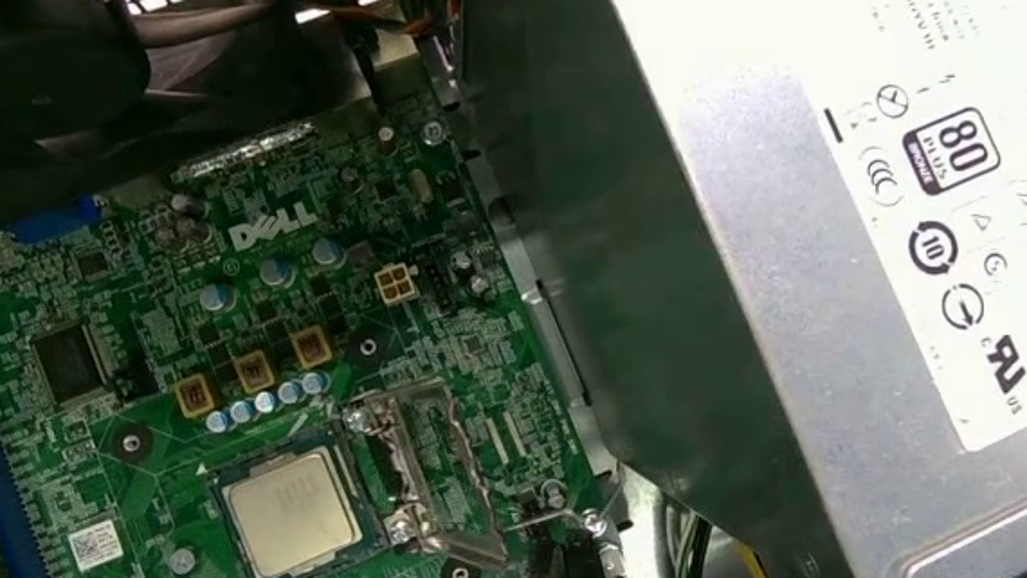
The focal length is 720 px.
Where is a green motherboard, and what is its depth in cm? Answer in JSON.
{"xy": [280, 420], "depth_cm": 21.6}
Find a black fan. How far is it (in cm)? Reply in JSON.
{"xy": [76, 96], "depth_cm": 12.8}
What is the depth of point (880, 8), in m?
0.091
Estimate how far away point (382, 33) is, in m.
0.202
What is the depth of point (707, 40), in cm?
8.9
